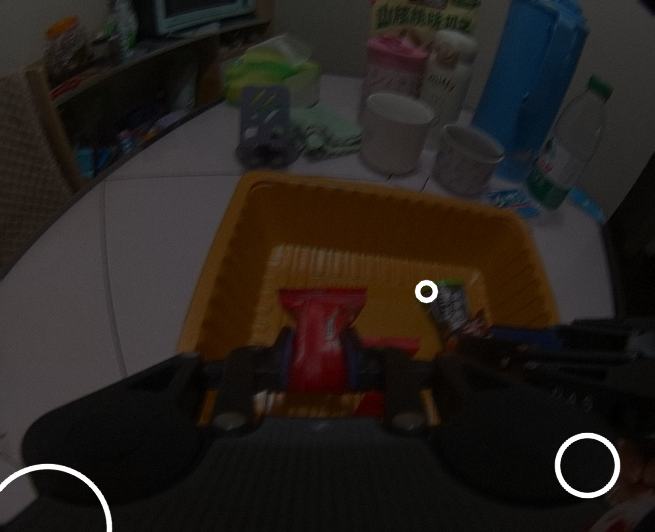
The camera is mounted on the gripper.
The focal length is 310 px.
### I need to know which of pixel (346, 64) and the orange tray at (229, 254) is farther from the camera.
Pixel (346, 64) lies farther out.

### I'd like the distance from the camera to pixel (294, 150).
393 millimetres or so.

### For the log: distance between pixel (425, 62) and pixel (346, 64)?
Roughly 804 millimetres in a straight line.

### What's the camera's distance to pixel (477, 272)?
The camera is 290 millimetres from pixel (477, 272).

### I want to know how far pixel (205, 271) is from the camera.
Looks like 193 millimetres.

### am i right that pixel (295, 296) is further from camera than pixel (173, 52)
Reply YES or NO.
NO

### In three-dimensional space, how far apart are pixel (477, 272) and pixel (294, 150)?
Roughly 275 millimetres.

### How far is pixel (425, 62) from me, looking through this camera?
Close to 355 millimetres.

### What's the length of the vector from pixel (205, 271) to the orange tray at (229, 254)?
Just about 25 millimetres.

